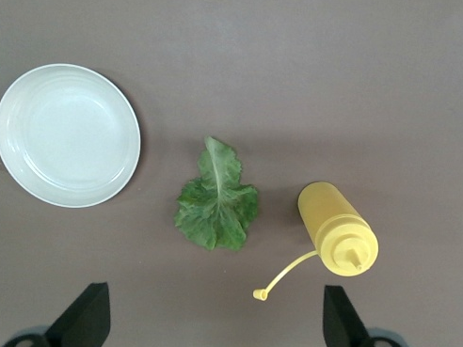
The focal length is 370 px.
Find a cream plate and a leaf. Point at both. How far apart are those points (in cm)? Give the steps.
Cream plate: at (67, 128), depth ≈ 51.3 cm
Leaf: at (215, 214), depth ≈ 52.8 cm
Difference across the image ≈ 24.4 cm
Depth difference = 52.8 - 51.3 = 1.5 cm
Distance = √(difference across the image² + depth difference²) = √(24.4² + 1.5²) = 24.4 cm
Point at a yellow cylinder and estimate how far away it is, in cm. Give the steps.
Position in the image: (345, 241)
Edges: (313, 242), (359, 214)
Apparent size = √((359 - 313)² + (242 - 214)²) = 54 px
Real size ≈ 5.8 cm
Depth = focal length · real size / apparent size = 370 · 5.8 / 54 = 39.7 cm
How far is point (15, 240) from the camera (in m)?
0.555
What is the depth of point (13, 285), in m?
0.570
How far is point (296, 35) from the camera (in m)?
0.492
